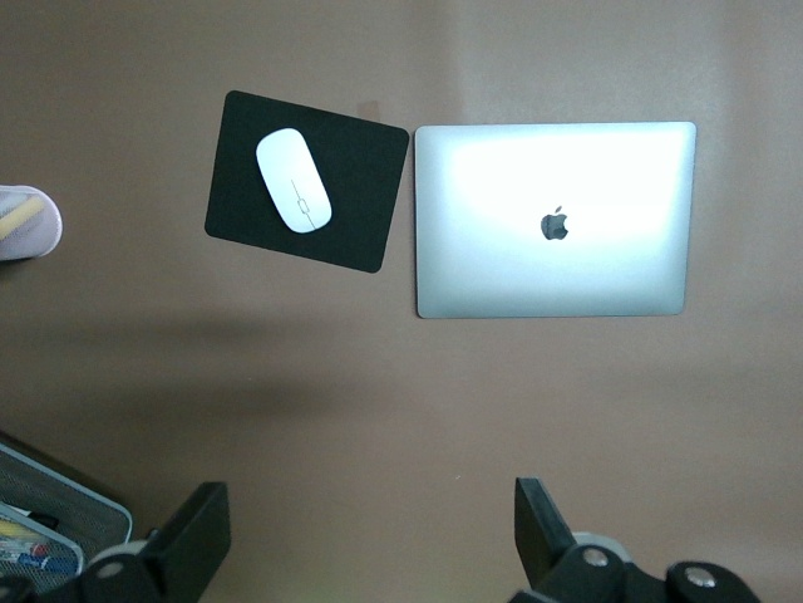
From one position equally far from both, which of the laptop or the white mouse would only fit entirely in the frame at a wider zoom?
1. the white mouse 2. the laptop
2
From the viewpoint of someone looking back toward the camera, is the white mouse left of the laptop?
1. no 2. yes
1
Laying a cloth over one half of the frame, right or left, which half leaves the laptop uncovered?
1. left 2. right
1
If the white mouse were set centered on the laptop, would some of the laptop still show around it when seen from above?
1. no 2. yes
2
